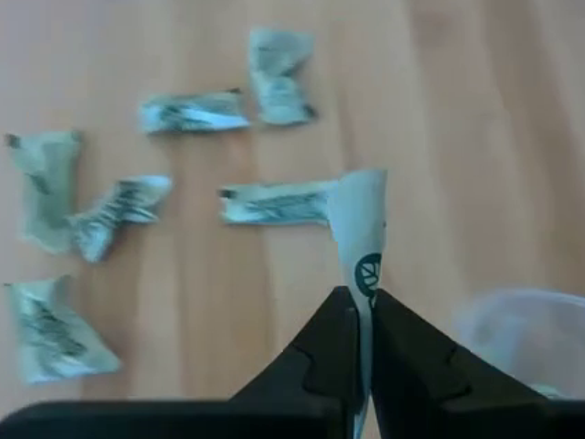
**Along the viewing direction, how far away is the spot at pixel (191, 238)?
(A) 0.153 meters
(B) 0.227 meters
(C) 0.337 meters**
B

**Quick one: depth of the spot at pixel (399, 138)?
(A) 0.250 meters
(B) 0.118 meters**
A

**For the log: distance between the spot at pixel (538, 47) and the spot at pixel (576, 247)?
(A) 0.130 meters
(B) 0.275 meters**
A

**How far does the camera sit from the spot at pixel (294, 111)?
(A) 0.233 meters
(B) 0.133 meters
(C) 0.408 meters**
A

**How far does the spot at pixel (409, 82) lie from the point of view of this shot?
(A) 0.089 meters
(B) 0.153 meters
(C) 0.261 meters**
C

**depth check: the spot at pixel (576, 247) vs the spot at pixel (538, 47), which is farther
(A) the spot at pixel (538, 47)
(B) the spot at pixel (576, 247)**
A

